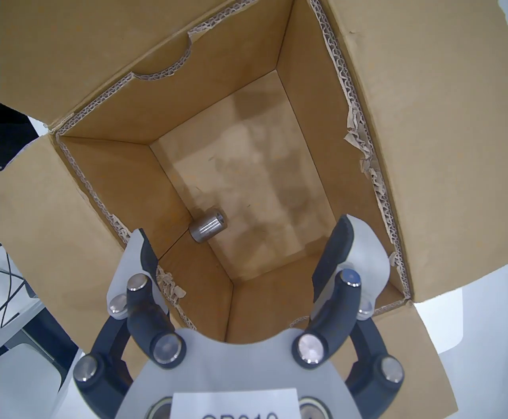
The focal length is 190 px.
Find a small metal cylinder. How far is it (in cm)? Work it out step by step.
Location: (208, 229)
Edge pixels: (191, 235), (225, 213)
Size in the image = √((225 − 191)² + (235 − 213)²) = 40 px
Real size ≈ 6.4 cm
Depth = focal length × real size ÷ size in the image = 190 × 6.4 ÷ 40 = 30.4 cm
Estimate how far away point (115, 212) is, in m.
0.187
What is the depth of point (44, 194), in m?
0.162
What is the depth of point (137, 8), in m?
0.113
